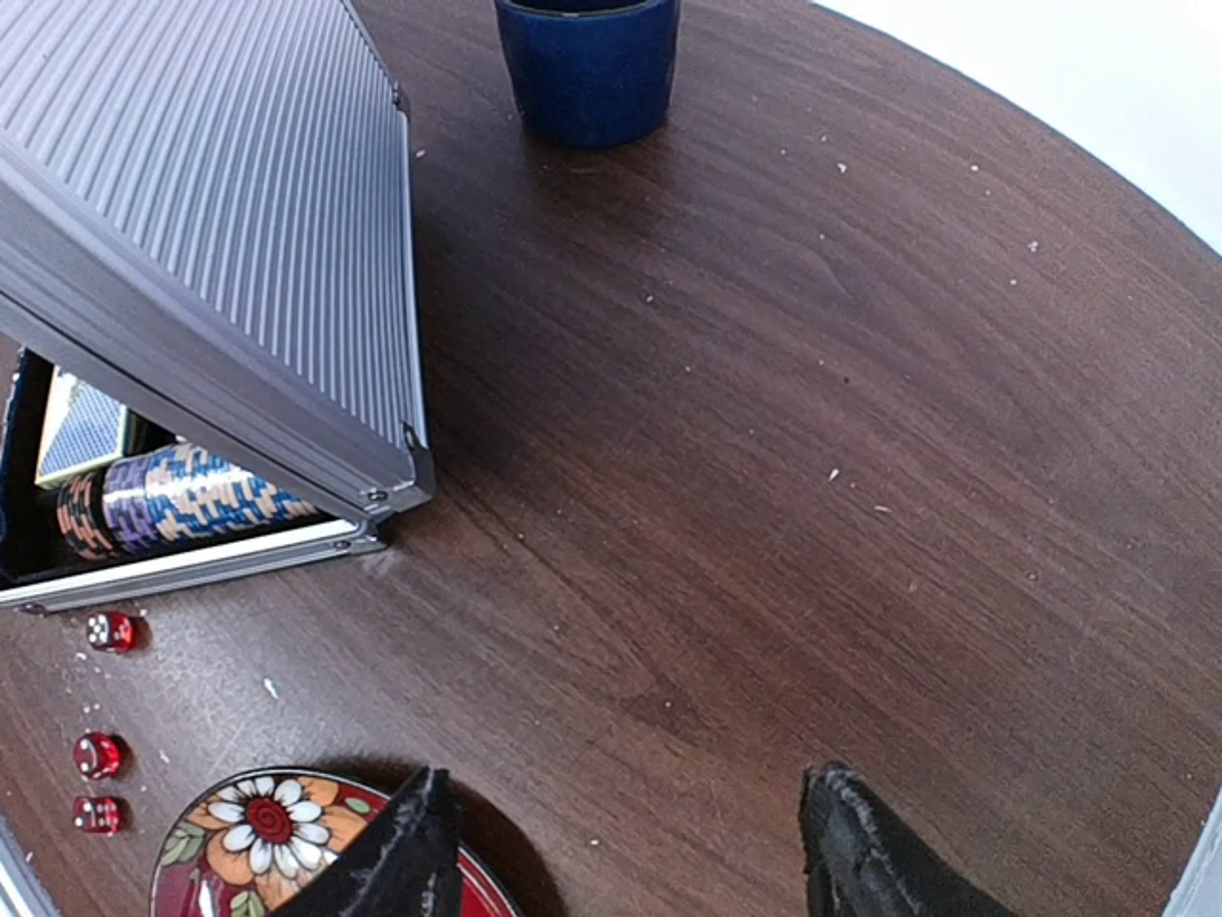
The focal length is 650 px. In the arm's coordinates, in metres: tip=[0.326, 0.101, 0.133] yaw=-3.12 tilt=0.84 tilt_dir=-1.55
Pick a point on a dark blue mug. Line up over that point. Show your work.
Dark blue mug: at (592, 62)
Where the gripper would land: (630, 763)
Gap right in the picture ~ -0.010 m
Gap up in the picture ~ 0.274 m
Picture right, in the arm's axes = (cos(yaw), sin(yaw)) = (cos(-3.12), sin(-3.12)) = (-1.000, -0.022)
Picture up, in the arm's axes = (-sin(yaw), cos(yaw)) = (0.022, -1.000)
Move = gap right * picture right + gap up * picture up = -0.010 * (-1.000, -0.022) + 0.274 * (0.022, -1.000) = (0.016, -0.274) m
Goal = tip + move = (0.326, 0.101) + (0.016, -0.274) = (0.342, -0.173) m
Length of the move = sqrt(0.016**2 + (-0.274)**2) = 0.274 m
Lined up to begin with (within 0.02 m)? 0.274 >= 0.02, so no
